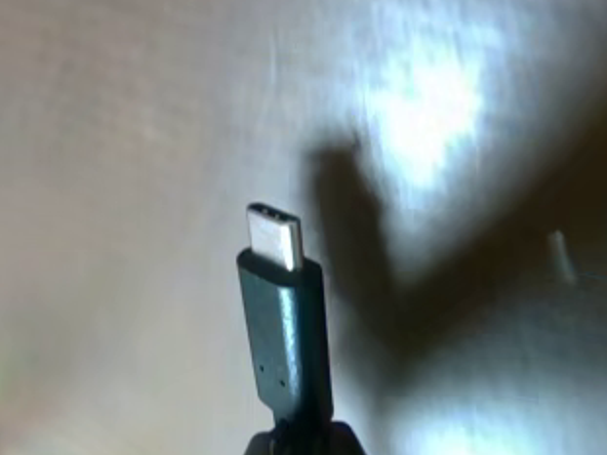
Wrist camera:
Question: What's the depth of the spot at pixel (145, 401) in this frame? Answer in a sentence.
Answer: From where the picture was taken, the spot at pixel (145, 401) is about 14.0 cm away.

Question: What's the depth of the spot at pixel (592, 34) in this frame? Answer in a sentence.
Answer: From where the picture was taken, the spot at pixel (592, 34) is about 5.6 cm away.

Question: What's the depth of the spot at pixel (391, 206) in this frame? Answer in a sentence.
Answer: From where the picture was taken, the spot at pixel (391, 206) is about 7.7 cm away.

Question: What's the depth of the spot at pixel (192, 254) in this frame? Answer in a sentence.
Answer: From where the picture was taken, the spot at pixel (192, 254) is about 10.2 cm away.

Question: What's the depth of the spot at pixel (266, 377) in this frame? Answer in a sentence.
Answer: From where the picture was taken, the spot at pixel (266, 377) is about 9.0 cm away.

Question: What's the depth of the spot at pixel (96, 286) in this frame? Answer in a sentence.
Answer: From where the picture was taken, the spot at pixel (96, 286) is about 12.3 cm away.

